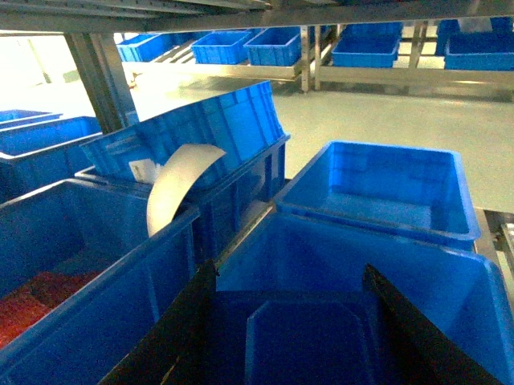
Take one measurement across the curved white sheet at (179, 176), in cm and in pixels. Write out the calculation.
Actual size ~ 16.8 cm
Edge pixels: (147, 218), (205, 144)
Apparent size = sqrt((205 - 147)**2 + (218 - 144)**2) = 94 px
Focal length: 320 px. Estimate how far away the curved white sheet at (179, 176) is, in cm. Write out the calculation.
Distance = focal length * actual size / apparent size = 320 * 16.8 / 94 = 57.2 cm
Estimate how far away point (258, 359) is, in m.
0.069
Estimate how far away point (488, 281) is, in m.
0.390
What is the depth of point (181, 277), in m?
0.561
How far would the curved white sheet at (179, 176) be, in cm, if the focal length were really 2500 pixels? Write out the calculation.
Distance = focal length * actual size / apparent size = 2500 * 16.8 / 94 = 446.8 cm
